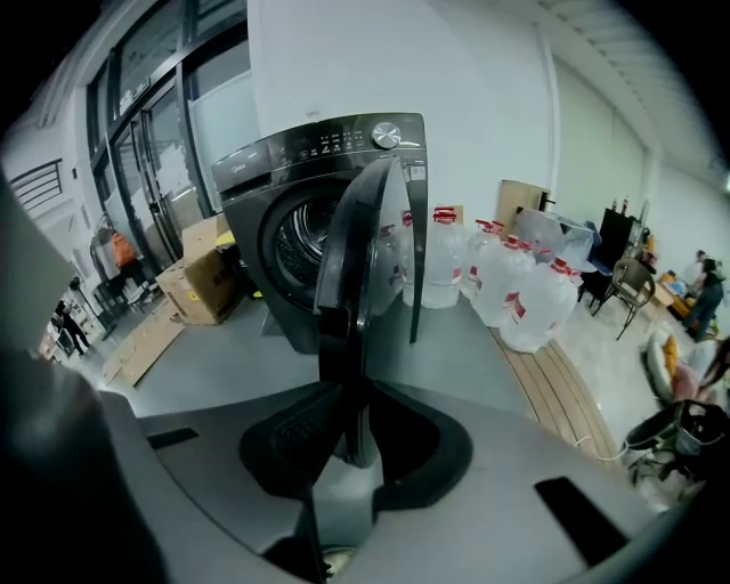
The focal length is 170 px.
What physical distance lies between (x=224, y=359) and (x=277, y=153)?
1007 millimetres

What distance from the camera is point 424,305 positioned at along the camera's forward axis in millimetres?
932

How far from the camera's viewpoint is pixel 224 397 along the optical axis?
1.999 ft

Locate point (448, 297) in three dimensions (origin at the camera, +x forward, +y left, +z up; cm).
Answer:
(88.5, -48.1, -0.6)

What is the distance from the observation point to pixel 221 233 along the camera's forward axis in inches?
40.63

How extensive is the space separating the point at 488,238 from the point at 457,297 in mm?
374

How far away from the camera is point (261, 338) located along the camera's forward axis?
2.928 ft

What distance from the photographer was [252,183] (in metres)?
0.348

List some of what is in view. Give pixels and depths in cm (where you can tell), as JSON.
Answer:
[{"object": "washing machine", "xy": [300, 160], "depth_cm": 32.3}, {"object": "door", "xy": [348, 285]}]

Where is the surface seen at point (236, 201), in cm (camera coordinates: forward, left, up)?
(37.5, 33.9, 25.9)

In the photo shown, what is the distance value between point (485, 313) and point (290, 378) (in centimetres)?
104.8

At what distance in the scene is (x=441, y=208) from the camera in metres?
0.799

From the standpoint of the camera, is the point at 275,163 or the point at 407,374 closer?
the point at 275,163

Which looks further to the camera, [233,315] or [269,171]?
[233,315]

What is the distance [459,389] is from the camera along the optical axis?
0.584m

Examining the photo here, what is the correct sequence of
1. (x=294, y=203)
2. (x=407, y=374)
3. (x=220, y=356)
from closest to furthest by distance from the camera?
(x=294, y=203) → (x=407, y=374) → (x=220, y=356)

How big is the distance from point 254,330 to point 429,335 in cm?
99.6

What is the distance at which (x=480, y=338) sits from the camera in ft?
2.445
